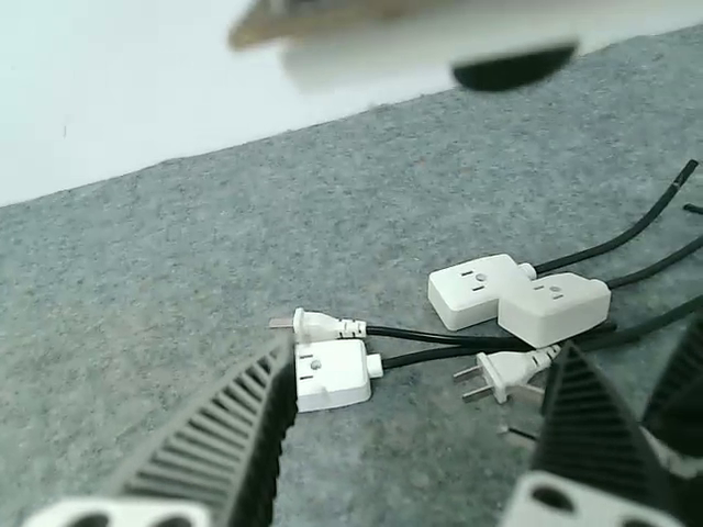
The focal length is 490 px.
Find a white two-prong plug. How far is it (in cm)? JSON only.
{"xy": [506, 372], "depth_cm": 23.5}
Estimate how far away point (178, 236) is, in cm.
36.6
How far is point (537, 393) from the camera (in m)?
0.23
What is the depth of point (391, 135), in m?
0.40
